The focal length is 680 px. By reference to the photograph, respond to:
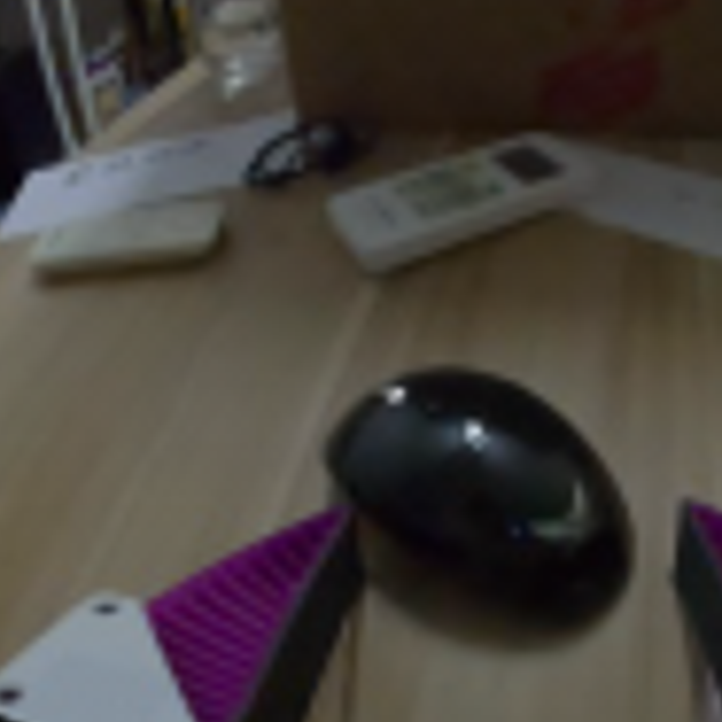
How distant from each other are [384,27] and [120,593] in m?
0.328

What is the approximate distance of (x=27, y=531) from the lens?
233 mm

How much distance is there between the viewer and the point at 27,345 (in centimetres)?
31.5

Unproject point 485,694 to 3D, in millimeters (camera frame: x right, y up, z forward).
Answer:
(30, -95, 173)

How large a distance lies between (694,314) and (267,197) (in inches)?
9.49

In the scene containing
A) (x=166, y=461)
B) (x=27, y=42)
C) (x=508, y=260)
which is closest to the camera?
(x=166, y=461)

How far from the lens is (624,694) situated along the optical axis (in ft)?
0.536

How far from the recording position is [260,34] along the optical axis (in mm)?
502

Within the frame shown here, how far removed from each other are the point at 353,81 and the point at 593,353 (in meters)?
0.240

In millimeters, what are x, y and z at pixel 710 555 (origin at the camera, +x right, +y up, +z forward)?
(67, -42, 120)

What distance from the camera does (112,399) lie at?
279 millimetres

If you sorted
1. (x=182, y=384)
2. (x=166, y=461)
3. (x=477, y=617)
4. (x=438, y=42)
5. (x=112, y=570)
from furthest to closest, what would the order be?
1. (x=438, y=42)
2. (x=182, y=384)
3. (x=166, y=461)
4. (x=112, y=570)
5. (x=477, y=617)

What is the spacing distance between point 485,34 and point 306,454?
0.858 feet

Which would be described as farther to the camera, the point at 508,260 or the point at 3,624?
the point at 508,260

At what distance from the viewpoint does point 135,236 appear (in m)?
0.348

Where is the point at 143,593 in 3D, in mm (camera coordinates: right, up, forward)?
(-76, -79, 211)

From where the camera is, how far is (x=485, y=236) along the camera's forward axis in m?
0.326

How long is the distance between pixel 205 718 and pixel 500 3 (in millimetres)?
370

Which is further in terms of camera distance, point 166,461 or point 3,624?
point 166,461

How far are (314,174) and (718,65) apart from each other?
0.252 metres

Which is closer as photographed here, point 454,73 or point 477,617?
point 477,617

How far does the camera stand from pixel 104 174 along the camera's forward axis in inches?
17.30

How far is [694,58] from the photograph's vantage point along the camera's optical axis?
33.4 centimetres
